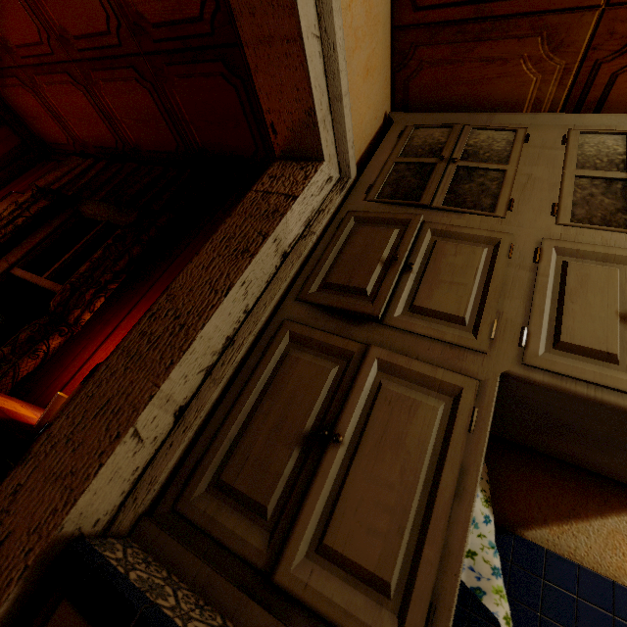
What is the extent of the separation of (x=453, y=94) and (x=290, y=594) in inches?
79.6

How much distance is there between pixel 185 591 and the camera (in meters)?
0.65

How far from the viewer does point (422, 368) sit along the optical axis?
84cm

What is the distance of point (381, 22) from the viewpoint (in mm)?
1348

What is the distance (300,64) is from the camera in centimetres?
98

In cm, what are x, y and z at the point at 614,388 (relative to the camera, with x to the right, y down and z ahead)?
(70, 18, 73)

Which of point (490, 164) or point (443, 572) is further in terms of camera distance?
point (490, 164)

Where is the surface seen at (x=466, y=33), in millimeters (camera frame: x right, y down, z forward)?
(661, -1207, 1353)

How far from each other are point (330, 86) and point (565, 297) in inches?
40.1

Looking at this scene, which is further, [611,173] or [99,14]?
[99,14]

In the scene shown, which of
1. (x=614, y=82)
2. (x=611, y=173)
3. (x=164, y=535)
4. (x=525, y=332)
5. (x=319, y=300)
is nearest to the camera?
(x=164, y=535)

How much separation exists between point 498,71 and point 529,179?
615 millimetres

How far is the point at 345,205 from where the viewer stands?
1324 mm

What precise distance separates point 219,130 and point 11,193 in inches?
104

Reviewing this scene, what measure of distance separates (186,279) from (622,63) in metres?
1.84

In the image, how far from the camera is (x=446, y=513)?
2.18 feet

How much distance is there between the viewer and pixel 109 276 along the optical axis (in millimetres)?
1918

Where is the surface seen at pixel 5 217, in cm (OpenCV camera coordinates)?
(-263, -81, 267)

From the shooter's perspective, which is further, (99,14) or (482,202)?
(99,14)

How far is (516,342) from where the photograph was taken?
850mm

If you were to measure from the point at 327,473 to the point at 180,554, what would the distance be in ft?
1.24

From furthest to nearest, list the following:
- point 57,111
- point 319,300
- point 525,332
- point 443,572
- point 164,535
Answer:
1. point 57,111
2. point 319,300
3. point 525,332
4. point 164,535
5. point 443,572

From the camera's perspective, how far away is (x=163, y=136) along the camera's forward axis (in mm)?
2695
